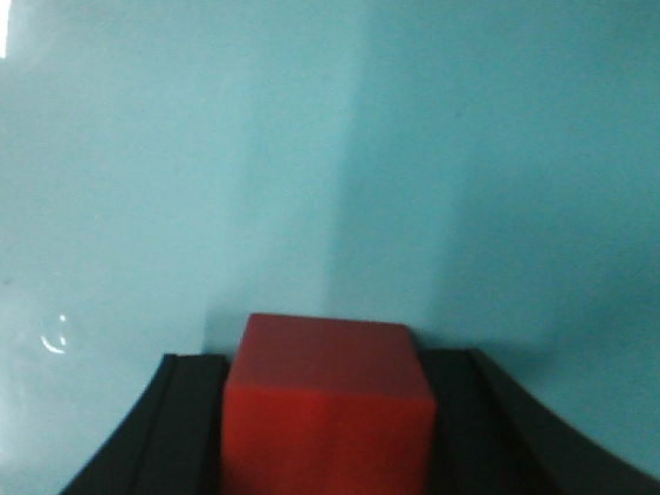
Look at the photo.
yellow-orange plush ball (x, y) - Not found
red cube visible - True
